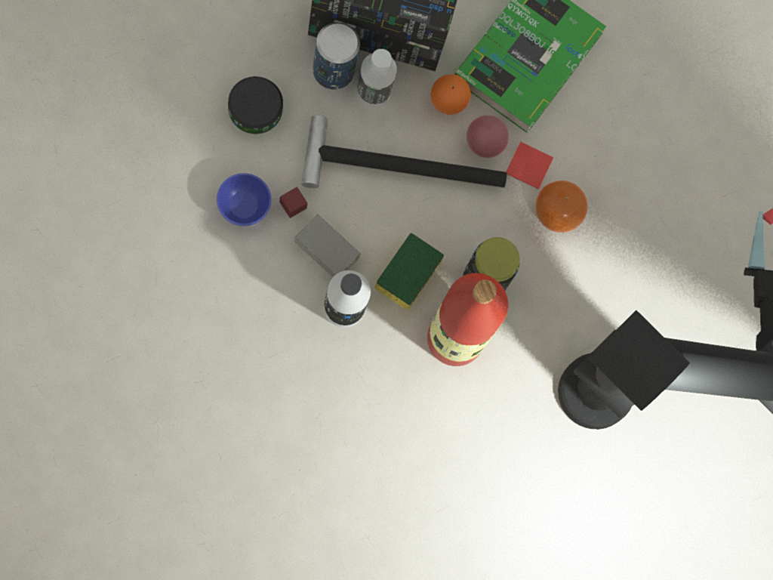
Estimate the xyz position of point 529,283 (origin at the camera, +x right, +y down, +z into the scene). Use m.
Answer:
(0.221, -0.010, 2.663)

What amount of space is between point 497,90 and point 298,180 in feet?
1.125

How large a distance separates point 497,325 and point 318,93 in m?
0.540

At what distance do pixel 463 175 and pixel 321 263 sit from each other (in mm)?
263

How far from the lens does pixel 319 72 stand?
265.9cm

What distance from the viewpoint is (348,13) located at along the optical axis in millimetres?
2602

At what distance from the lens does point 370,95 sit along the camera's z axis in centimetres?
266.0

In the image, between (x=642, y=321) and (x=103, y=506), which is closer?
(x=642, y=321)

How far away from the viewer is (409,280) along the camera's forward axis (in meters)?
2.605

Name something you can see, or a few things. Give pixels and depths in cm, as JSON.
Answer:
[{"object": "block", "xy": [327, 246], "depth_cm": 261.8}]

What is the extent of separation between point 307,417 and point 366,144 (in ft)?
1.447

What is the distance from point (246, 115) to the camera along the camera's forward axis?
104.26 inches

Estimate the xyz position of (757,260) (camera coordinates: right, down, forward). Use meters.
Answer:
(0.541, -0.042, 2.511)

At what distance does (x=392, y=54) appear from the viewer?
2.711 metres

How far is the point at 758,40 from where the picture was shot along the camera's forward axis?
9.170 feet

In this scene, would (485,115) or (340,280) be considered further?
(485,115)

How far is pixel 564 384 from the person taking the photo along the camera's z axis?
2595 millimetres
